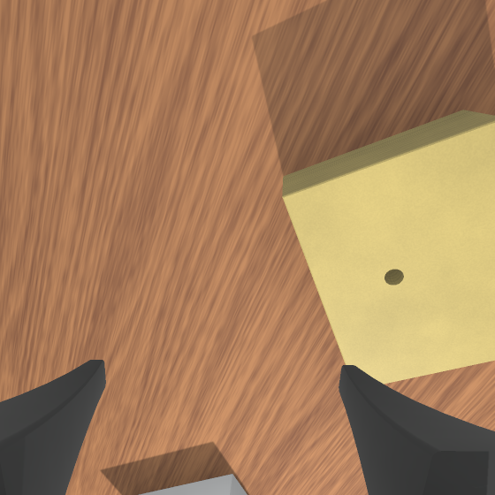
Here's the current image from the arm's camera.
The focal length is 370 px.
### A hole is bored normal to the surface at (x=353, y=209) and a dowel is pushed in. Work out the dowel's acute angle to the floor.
around 90°

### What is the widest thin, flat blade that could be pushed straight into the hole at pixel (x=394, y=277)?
around 0.8 centimeters

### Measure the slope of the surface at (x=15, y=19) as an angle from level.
around 0°

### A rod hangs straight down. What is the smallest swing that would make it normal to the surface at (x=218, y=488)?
around 90°

